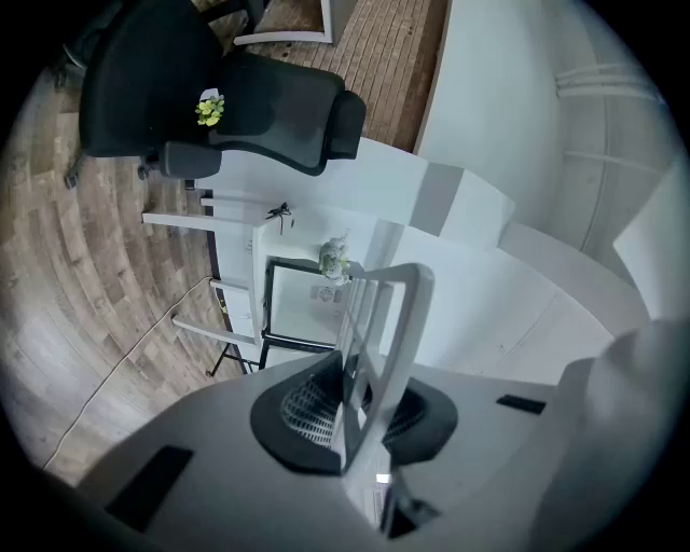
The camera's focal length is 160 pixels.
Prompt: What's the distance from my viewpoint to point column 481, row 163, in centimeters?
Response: 72.6

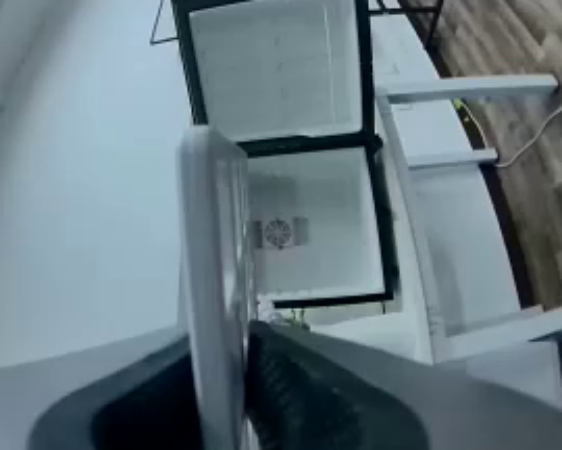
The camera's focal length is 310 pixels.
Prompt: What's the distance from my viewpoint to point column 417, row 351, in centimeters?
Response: 65.6

